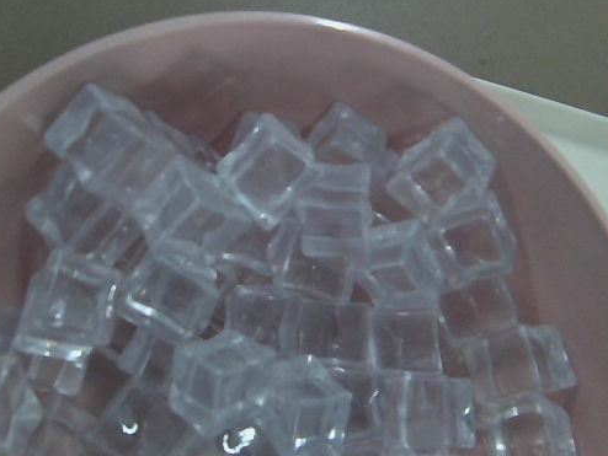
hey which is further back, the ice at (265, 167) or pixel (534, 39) pixel (534, 39)
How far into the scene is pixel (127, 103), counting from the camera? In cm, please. 15.2
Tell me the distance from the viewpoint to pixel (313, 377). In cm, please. 17.1
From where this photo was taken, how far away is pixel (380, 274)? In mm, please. 179
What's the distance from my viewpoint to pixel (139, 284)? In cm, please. 15.8
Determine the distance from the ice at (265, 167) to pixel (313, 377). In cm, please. 6.5
